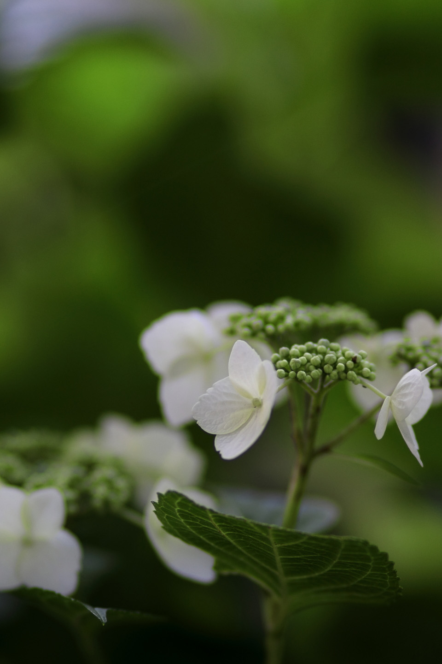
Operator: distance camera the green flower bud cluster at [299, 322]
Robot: Somewhere near 0.292 m.
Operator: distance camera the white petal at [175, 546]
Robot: Somewhere near 0.300 m.
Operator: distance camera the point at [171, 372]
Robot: Somewhere near 0.319 m.
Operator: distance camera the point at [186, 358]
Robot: Somewhere near 0.317 m.
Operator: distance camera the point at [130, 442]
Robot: Somewhere near 0.363 m.
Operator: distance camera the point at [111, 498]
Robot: Somewhere near 0.311 m.
